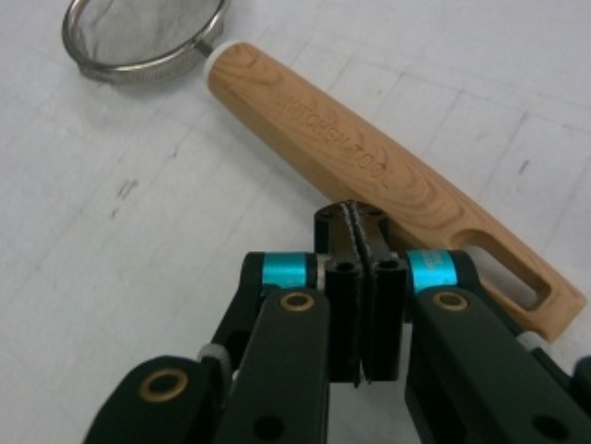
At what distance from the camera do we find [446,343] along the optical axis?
5.7 centimetres

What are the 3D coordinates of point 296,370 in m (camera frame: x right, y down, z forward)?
(0.000, 0.020, 0.053)

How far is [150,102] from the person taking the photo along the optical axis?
156 mm

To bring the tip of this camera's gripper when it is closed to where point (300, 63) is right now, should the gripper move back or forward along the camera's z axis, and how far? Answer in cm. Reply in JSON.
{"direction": "forward", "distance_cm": 2.8}

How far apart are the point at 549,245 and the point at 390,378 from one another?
0.052 m

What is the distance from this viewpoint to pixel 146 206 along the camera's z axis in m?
0.138

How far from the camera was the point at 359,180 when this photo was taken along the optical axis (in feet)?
0.310

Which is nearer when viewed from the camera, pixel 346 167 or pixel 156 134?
pixel 346 167

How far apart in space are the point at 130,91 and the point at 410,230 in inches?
5.10

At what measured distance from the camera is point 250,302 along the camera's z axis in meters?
0.079

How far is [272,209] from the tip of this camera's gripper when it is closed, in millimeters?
23

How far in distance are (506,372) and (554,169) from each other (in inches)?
2.79

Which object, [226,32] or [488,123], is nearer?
[488,123]

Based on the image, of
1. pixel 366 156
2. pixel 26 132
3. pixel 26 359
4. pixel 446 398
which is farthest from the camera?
pixel 26 132

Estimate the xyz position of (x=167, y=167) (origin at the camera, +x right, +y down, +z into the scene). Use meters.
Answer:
(-0.045, -0.019, 0.141)

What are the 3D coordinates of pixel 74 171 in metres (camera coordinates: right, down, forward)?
(-0.084, -0.019, 0.155)

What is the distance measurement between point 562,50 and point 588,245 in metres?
0.058

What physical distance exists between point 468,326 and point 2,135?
20.1cm

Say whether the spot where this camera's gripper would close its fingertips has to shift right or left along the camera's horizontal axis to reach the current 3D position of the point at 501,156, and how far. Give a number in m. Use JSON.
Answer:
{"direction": "right", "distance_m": 0.043}

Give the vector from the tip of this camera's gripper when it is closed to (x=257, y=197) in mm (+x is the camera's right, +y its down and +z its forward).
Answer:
(-24, -14, 13)

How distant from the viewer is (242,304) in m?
0.079

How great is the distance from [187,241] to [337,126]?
2.29 inches

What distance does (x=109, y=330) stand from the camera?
124 mm

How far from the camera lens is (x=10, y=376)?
0.130m

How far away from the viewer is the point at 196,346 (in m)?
0.113

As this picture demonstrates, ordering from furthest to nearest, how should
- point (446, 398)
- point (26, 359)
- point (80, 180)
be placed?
point (80, 180)
point (26, 359)
point (446, 398)

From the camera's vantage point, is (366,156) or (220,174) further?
(220,174)
